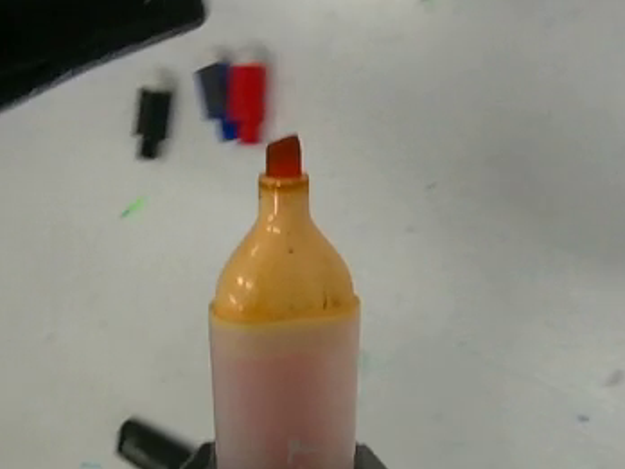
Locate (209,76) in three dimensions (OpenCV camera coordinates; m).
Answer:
(-0.045, -0.068, 0.318)

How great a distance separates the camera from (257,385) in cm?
9.7

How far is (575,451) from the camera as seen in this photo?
0.862ft

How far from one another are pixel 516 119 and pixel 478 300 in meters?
0.069

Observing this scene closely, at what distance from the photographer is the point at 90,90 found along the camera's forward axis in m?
0.361

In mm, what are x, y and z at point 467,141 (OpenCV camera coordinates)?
(58, -34, 273)

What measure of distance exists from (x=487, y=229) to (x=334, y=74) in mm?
88

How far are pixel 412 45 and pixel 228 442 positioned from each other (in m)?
0.209

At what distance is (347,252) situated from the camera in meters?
0.302

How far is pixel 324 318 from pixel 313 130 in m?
0.218

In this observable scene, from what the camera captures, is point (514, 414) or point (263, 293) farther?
point (514, 414)

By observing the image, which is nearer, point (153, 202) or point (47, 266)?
point (153, 202)

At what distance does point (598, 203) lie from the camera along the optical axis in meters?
0.253

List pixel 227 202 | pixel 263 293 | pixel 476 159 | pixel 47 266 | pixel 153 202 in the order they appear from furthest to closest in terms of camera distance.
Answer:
pixel 47 266 → pixel 153 202 → pixel 227 202 → pixel 476 159 → pixel 263 293

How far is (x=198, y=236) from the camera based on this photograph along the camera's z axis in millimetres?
339

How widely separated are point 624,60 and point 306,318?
0.652ft

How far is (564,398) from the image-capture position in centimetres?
26.3

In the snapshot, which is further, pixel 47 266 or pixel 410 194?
pixel 47 266

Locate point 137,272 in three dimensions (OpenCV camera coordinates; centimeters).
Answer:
(-8.9, 2.0, 35.9)

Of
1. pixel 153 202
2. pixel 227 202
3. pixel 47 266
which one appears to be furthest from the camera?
pixel 47 266

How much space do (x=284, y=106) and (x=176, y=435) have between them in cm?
17.5

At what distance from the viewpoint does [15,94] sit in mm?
135

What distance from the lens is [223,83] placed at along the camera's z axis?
0.317 meters
